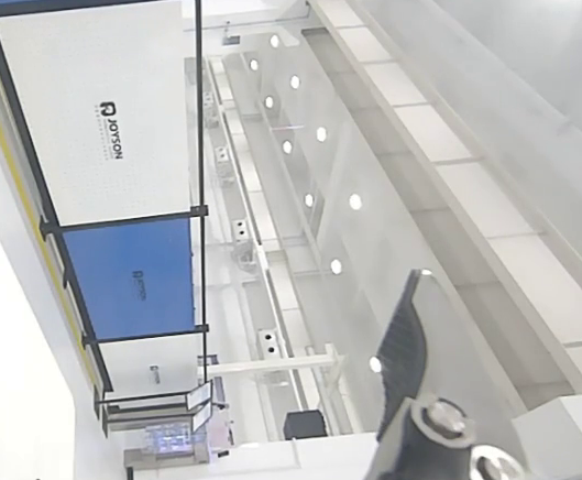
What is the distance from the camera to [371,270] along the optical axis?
5472 mm

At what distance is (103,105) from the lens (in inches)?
82.99

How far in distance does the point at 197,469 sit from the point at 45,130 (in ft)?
11.630

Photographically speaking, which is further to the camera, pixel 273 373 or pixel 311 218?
pixel 311 218

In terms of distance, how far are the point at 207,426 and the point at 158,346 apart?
137.5 cm

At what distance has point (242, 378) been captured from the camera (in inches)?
217.57

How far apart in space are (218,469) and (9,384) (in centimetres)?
440.8

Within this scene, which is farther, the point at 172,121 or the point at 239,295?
the point at 239,295

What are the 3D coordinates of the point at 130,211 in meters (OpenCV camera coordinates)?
(-0.850, -0.150, 2.561)

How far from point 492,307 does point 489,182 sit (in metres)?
0.950

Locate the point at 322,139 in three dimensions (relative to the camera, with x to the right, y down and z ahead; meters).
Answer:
(0.333, -1.148, 5.999)

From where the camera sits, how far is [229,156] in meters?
6.566

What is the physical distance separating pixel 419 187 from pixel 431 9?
1530mm

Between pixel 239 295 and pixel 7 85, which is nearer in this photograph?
pixel 7 85

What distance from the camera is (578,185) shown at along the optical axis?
12.545ft

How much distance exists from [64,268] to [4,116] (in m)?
1.024

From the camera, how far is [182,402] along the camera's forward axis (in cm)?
412.4

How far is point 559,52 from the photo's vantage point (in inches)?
151.75

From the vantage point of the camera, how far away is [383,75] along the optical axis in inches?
189.92

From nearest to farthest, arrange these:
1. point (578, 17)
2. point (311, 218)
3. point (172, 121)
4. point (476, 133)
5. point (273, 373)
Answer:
point (172, 121)
point (578, 17)
point (476, 133)
point (273, 373)
point (311, 218)

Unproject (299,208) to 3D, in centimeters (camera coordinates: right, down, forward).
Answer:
(8.6, -39.3, 656.2)

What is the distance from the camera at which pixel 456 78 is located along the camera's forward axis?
4631 millimetres

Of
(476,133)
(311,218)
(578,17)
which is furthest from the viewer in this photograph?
(311,218)
